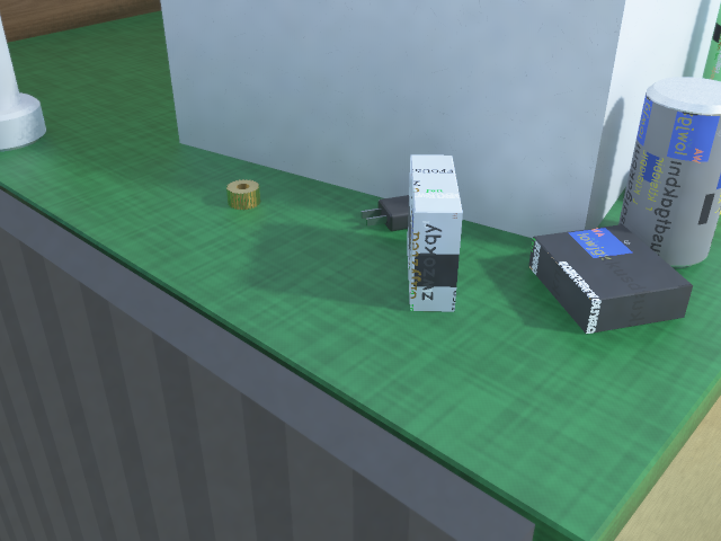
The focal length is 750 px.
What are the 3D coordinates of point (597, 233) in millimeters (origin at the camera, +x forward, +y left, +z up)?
(530, -168, 26)

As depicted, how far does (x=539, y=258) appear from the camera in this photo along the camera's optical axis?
52.3cm

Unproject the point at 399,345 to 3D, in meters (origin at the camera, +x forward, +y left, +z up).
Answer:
(0.464, -0.024, -0.046)

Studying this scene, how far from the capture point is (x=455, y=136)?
0.572 m

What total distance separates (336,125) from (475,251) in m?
0.165

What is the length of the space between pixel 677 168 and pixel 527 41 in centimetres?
13.2

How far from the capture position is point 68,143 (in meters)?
0.735

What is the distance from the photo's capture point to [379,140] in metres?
0.611

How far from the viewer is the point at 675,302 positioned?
18.83 inches

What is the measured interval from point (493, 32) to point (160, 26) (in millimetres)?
738

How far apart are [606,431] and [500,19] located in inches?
11.12

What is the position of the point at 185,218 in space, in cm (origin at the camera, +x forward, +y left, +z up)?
(60.5, 14.1, 4.2)

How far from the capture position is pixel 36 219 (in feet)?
1.252

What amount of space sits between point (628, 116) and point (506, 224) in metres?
0.124

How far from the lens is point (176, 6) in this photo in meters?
0.659

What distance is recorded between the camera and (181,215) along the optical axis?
0.608 metres

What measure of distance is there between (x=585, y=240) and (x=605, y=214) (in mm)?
100

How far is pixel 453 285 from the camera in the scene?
1.583 ft
